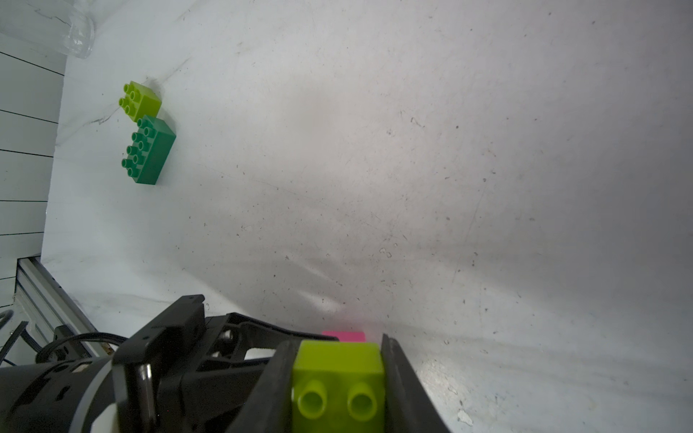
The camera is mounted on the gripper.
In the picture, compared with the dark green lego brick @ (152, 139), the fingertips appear lower.
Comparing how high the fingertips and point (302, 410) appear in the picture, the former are higher.
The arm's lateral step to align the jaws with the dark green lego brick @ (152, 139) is 19.7 centimetres to the left.
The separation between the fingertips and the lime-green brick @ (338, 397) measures 2.1 centimetres.
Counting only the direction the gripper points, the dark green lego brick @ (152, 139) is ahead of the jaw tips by 20.0 centimetres.
